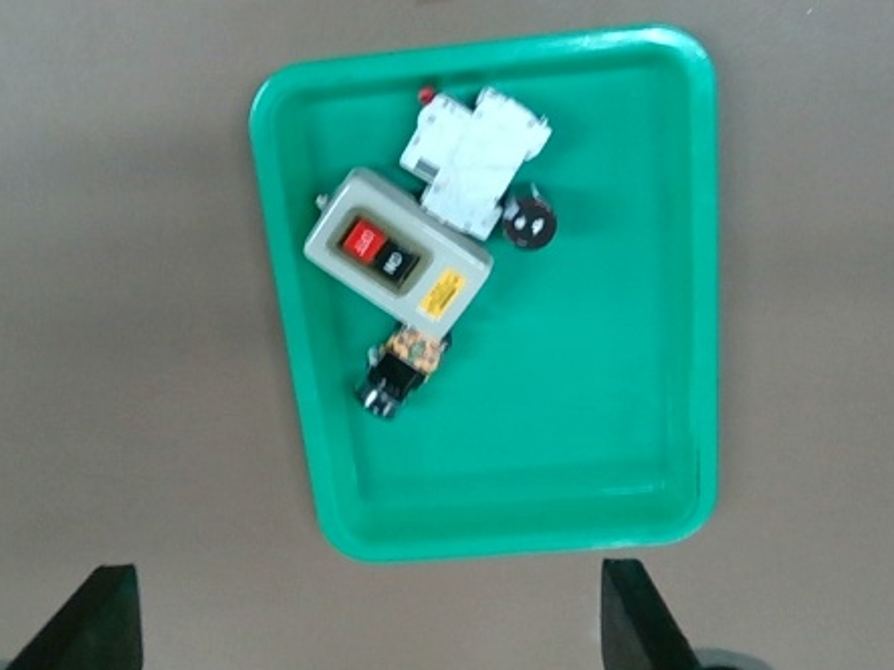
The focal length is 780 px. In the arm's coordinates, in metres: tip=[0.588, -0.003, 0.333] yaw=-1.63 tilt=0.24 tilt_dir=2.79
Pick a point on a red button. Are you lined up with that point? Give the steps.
Red button: pixel (366, 241)
Where the gripper would land: (439, 231)
Error right in the picture ≈ -0.041 m
Error up in the picture ≈ -0.003 m
Picture right, in the arm's axes = (cos(yaw), sin(yaw)) = (cos(-1.63), sin(-1.63)) = (-0.059, -0.998)
Picture up, in the arm's axes = (-sin(yaw), cos(yaw)) = (0.998, -0.059)
Move = error right × picture right + error up × picture up = -0.041 × (-0.059, -0.998) + (-0.003) × (0.998, -0.059) = (-0.001, 0.041) m
New position = tip + move = (0.588, -0.003) + (-0.001, 0.041) = (0.587, 0.038) m
Distance to move = √((-0.001)² + 0.041²) = 0.041 m
Lined up (within 0.02 m)? 0.041 ≥ 0.02, so no
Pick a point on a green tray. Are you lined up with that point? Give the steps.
Green tray: pixel (564, 428)
Where the gripper would land: (439, 231)
Error right in the picture ≈ 0.079 m
Error up in the picture ≈ -0.149 m
Picture right, in the arm's axes = (cos(yaw), sin(yaw)) = (cos(-1.63), sin(-1.63)) = (-0.059, -0.998)
Picture up, in the arm's axes = (-sin(yaw), cos(yaw)) = (0.998, -0.059)
Move = error right × picture right + error up × picture up = 0.079 × (-0.059, -0.998) + (-0.149) × (0.998, -0.059) = (-0.153, -0.070) m
New position = tip + move = (0.588, -0.003) + (-0.153, -0.070) = (0.435, -0.073) m
Distance to move = √((-0.153)² + (-0.070)²) = 0.168 m
Lined up (within 0.02 m)? 0.168 ≥ 0.02, so no
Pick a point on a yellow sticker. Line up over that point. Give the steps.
Yellow sticker: pixel (451, 281)
Where the gripper would land: (439, 231)
Error right in the picture ≈ 0.006 m
Error up in the picture ≈ -0.029 m
Picture right, in the arm's axes = (cos(yaw), sin(yaw)) = (cos(-1.63), sin(-1.63)) = (-0.059, -0.998)
Picture up, in the arm's axes = (-sin(yaw), cos(yaw)) = (0.998, -0.059)
Move = error right × picture right + error up × picture up = 0.006 × (-0.059, -0.998) + (-0.029) × (0.998, -0.059) = (-0.029, -0.004) m
New position = tip + move = (0.588, -0.003) + (-0.029, -0.004) = (0.559, -0.007) m
Distance to move = √((-0.029)² + (-0.004)²) = 0.029 m
Lined up already (within 0.02 m)? 0.029 ≥ 0.02, so no
